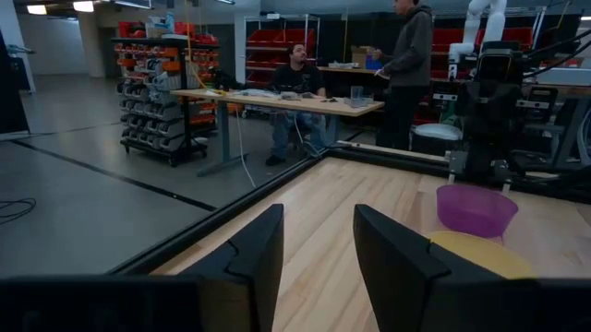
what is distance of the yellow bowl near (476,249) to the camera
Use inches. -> 15 inches
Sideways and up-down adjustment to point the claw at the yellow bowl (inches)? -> Right: 8 inches and down: 7 inches
